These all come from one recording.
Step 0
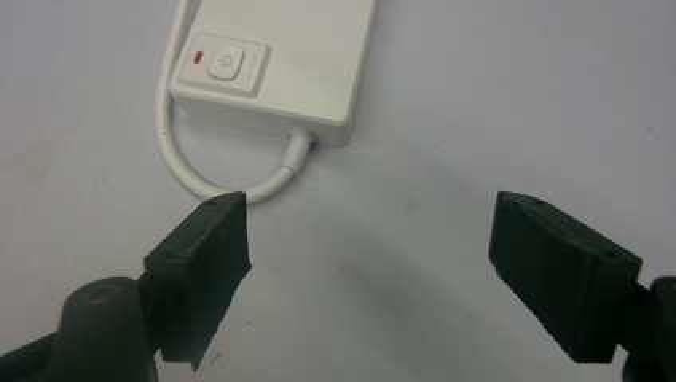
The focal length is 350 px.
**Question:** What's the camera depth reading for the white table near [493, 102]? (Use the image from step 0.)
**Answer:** approximately 186 mm

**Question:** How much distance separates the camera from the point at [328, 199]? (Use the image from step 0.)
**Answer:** approximately 171 mm

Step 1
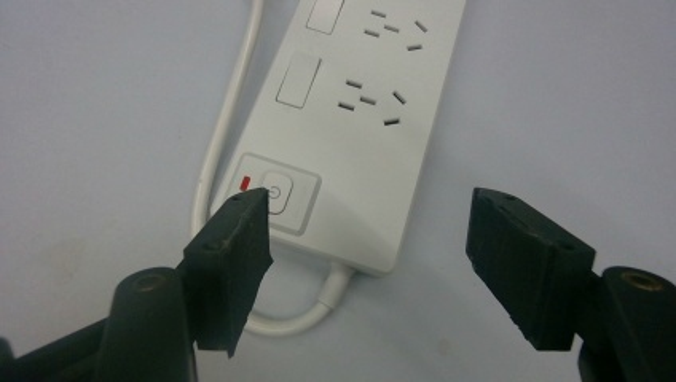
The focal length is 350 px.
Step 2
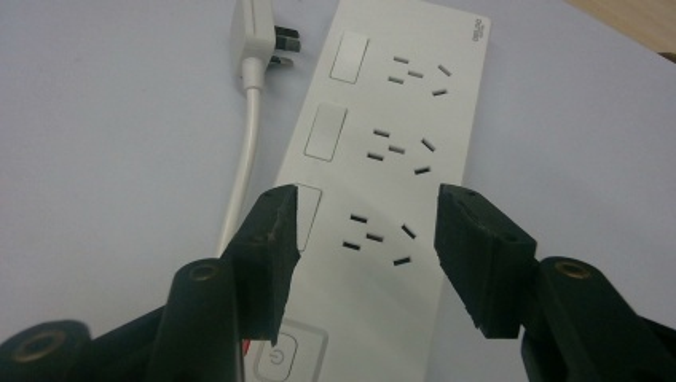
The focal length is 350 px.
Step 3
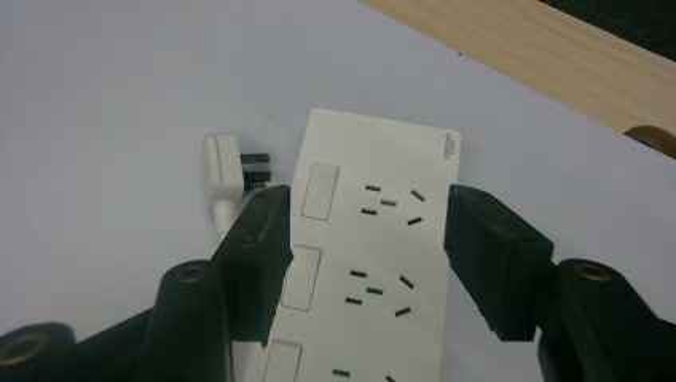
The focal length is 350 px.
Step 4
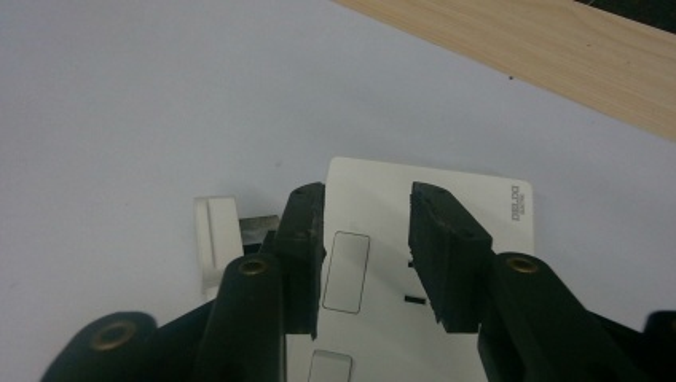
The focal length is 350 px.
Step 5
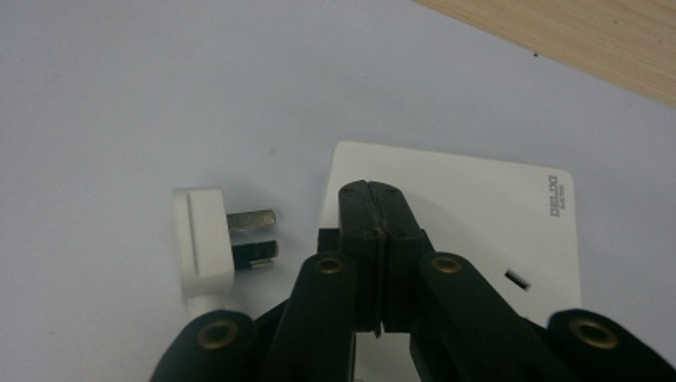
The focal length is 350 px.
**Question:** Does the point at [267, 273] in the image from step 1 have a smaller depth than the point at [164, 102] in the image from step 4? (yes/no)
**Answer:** yes

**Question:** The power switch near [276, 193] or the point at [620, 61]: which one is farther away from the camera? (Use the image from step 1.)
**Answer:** the point at [620, 61]

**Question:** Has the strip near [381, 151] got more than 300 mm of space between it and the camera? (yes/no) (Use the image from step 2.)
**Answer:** no

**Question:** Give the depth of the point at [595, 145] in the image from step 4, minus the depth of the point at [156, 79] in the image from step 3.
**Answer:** -60 mm

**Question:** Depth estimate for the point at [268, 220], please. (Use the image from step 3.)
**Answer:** approximately 81 mm

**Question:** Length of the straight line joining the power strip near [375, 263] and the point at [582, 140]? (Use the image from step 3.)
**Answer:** approximately 154 mm

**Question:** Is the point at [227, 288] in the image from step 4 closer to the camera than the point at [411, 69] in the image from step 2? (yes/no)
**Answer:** yes

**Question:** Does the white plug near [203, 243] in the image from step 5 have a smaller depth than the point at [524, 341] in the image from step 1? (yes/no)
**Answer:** yes

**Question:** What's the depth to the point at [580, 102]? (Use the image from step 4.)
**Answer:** approximately 201 mm

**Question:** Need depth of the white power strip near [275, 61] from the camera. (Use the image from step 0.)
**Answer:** approximately 164 mm

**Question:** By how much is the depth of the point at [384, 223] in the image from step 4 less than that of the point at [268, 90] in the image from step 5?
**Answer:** 28 mm

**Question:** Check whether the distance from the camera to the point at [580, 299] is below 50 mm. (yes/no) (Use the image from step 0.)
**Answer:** no

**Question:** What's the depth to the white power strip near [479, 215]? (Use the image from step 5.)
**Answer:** approximately 115 mm

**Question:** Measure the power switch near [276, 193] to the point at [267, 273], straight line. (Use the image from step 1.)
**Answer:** approximately 44 mm

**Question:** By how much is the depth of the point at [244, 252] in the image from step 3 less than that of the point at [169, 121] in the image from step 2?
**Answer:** 125 mm

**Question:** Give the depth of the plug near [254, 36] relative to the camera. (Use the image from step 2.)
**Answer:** approximately 173 mm

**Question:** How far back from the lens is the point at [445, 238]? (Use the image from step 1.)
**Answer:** approximately 178 mm

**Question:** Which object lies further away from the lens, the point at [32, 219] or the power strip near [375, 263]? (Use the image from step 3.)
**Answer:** the point at [32, 219]

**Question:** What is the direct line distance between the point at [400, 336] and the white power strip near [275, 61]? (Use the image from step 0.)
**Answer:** approximately 140 mm

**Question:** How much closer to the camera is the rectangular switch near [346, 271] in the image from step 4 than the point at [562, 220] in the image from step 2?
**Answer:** 51 mm

